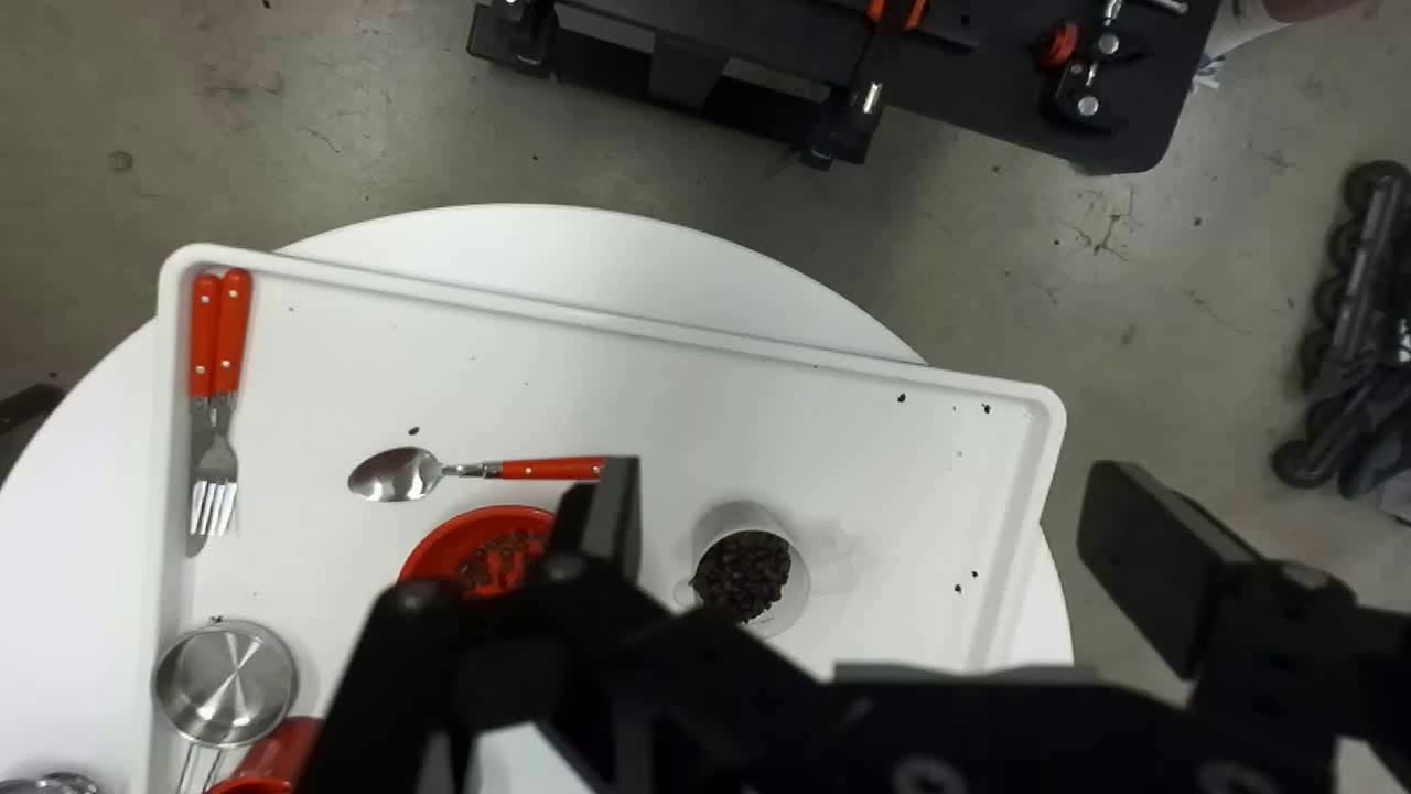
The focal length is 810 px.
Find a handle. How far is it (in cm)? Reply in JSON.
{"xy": [237, 282], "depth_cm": 56.8}
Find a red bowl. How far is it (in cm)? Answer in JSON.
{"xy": [438, 560], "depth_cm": 61.0}
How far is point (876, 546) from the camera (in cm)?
64.2
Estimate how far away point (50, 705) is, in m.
0.633
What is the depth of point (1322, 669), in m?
0.092
